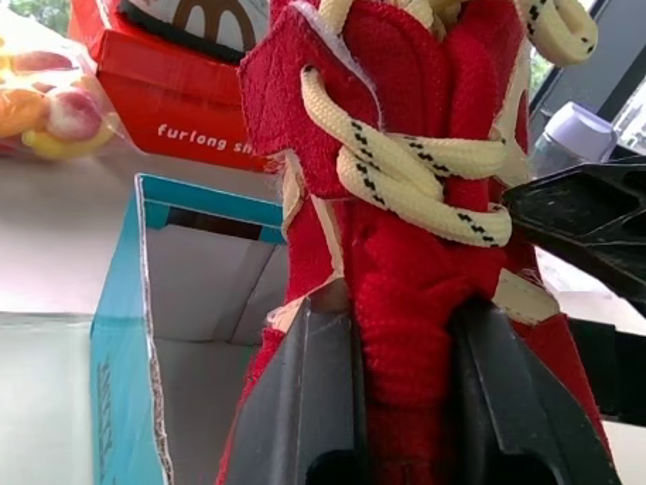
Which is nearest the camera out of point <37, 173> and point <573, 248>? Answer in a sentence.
Point <573, 248> is nearer.
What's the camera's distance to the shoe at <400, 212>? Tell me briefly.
Estimated at 3.3 inches.
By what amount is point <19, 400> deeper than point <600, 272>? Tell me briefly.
by 4.3 inches
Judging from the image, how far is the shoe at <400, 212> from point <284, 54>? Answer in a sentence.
I get 1.5 inches.
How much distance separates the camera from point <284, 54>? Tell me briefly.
Estimated at 3.9 inches.
